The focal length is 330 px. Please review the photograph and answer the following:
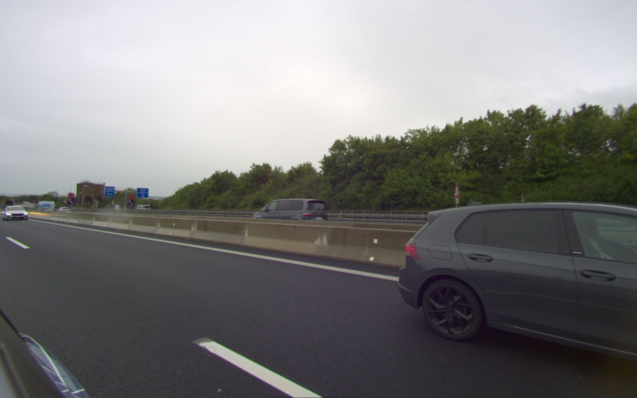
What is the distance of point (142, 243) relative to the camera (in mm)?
12596

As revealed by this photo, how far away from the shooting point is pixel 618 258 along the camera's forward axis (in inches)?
105

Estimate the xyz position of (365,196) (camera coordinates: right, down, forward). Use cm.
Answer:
(833, -19, 5269)

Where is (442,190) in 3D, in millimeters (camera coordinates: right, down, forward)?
(17132, -940, 43980)

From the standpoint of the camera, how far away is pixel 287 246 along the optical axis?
975 centimetres

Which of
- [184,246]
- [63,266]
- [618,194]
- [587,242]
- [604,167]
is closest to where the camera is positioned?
[587,242]

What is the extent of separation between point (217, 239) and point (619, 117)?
5429 centimetres

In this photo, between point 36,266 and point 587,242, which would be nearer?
point 587,242

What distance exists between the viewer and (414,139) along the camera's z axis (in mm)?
52278

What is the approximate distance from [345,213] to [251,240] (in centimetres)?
581

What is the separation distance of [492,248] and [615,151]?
1748 inches

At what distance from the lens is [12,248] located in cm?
1168

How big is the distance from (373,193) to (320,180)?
1337cm

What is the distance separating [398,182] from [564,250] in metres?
45.2

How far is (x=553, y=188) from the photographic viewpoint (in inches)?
1412

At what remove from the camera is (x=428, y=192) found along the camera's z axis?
4465 cm

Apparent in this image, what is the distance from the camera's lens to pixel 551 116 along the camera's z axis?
133 feet

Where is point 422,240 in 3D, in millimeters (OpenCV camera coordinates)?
(1245, 470, 3769)

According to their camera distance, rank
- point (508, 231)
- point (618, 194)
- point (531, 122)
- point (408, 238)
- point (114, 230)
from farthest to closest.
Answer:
point (531, 122), point (618, 194), point (114, 230), point (508, 231), point (408, 238)

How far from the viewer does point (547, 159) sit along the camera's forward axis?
37177mm

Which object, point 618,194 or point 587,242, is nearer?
point 587,242

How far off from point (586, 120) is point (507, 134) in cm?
1011

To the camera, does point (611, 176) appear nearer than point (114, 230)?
No
